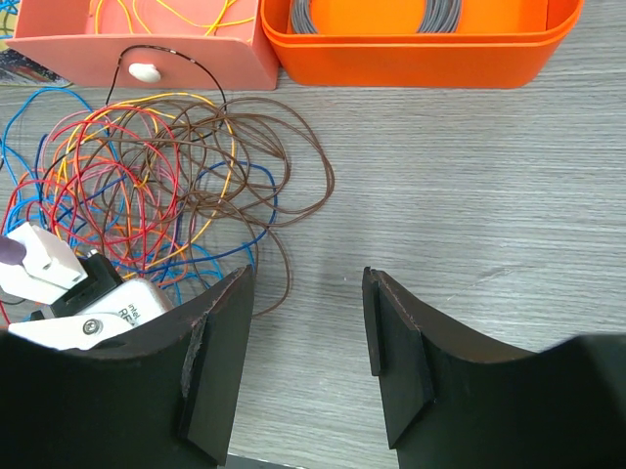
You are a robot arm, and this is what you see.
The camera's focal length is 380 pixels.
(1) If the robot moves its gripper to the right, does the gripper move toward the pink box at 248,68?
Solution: no
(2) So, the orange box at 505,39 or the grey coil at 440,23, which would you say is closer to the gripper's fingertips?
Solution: the orange box
